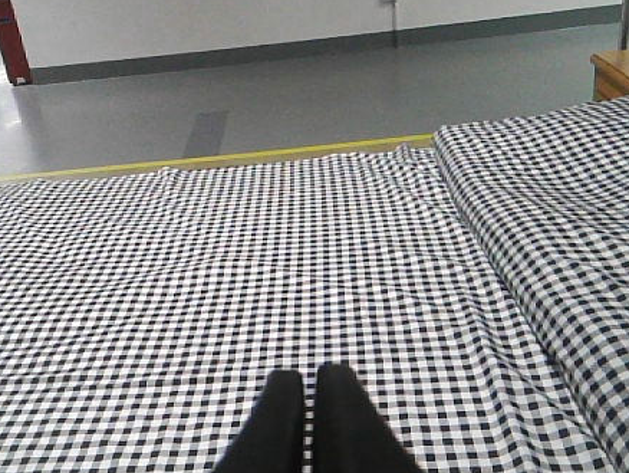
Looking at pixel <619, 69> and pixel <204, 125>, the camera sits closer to pixel <619, 69>.
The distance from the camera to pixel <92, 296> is 109cm.
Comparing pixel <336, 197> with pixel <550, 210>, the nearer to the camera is pixel <550, 210>.
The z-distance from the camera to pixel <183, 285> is 109cm.
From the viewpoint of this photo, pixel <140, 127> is 371cm away.
